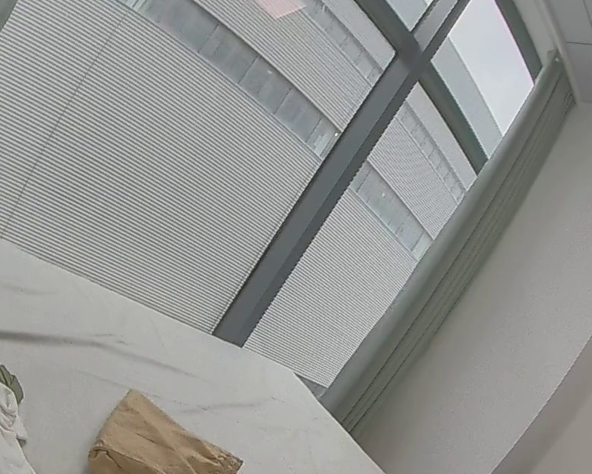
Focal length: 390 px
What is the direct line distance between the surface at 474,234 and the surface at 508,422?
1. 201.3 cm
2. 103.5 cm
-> 2
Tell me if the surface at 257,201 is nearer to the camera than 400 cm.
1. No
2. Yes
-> 2
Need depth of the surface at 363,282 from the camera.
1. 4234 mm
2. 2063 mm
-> 2
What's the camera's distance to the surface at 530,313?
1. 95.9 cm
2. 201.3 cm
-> 2
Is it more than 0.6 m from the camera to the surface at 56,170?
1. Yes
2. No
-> 1
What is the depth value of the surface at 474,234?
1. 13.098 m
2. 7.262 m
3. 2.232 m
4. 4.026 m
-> 3
